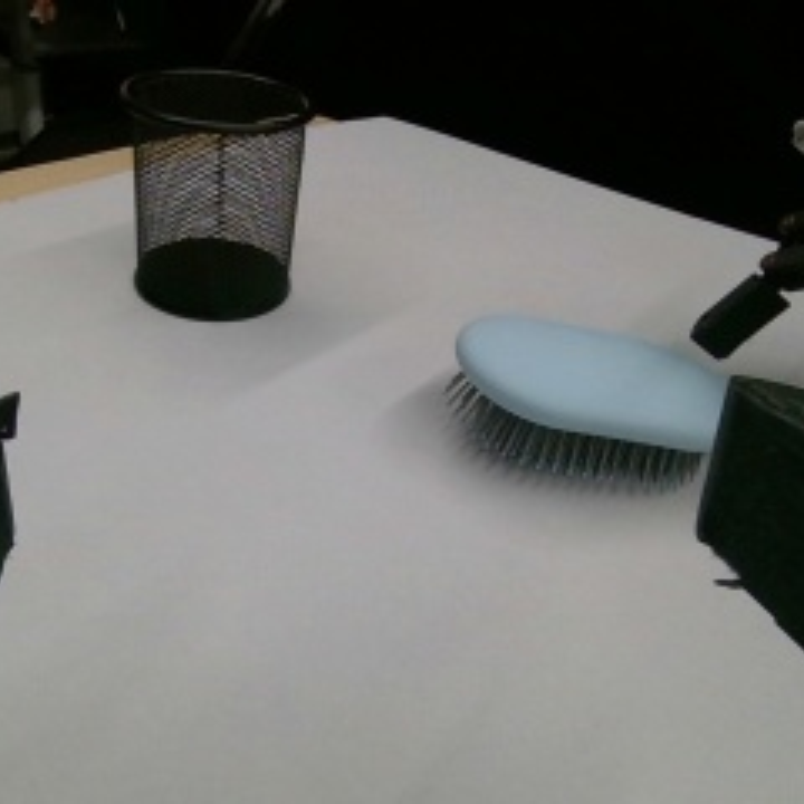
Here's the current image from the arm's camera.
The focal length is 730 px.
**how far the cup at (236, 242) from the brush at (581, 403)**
around 169 mm

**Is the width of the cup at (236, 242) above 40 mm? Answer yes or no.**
yes

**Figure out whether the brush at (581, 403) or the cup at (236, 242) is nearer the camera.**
the brush

